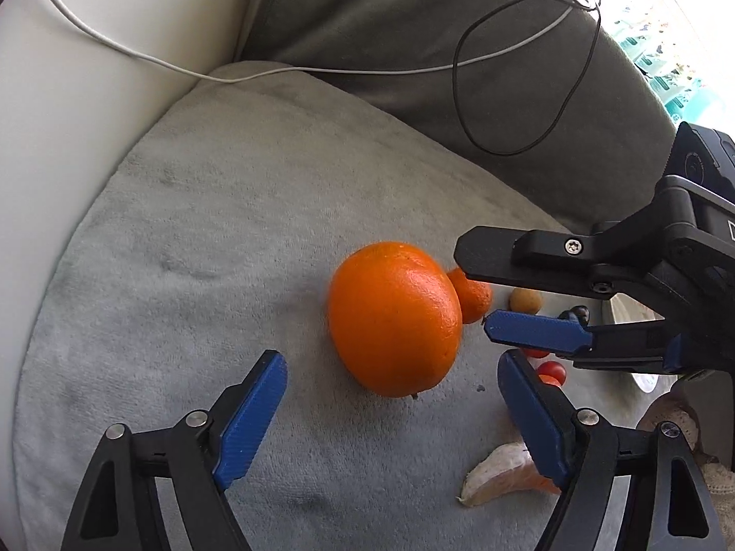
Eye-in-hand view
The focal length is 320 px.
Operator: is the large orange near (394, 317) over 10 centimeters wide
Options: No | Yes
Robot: No
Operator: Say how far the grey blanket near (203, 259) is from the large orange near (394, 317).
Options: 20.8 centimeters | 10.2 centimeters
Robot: 10.2 centimeters
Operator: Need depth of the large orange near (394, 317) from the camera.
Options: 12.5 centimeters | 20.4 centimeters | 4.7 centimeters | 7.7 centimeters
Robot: 12.5 centimeters
